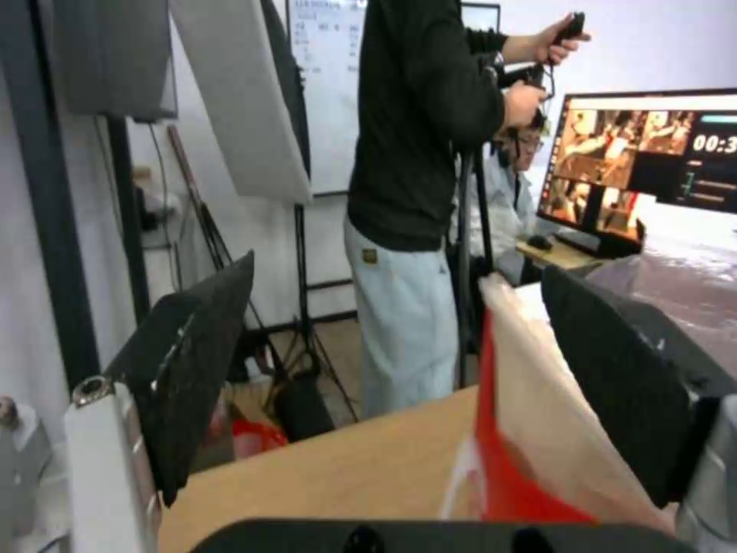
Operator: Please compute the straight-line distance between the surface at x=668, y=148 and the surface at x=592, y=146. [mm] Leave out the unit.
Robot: 262
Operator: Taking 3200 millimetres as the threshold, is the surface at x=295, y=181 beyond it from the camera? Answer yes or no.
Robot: no
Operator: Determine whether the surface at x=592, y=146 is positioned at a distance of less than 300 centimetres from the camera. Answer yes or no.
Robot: yes
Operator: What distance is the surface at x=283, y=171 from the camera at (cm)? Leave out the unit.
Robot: 156.6
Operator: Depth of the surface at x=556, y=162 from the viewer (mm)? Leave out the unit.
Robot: 1536
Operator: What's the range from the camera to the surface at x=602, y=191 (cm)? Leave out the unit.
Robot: 134.7
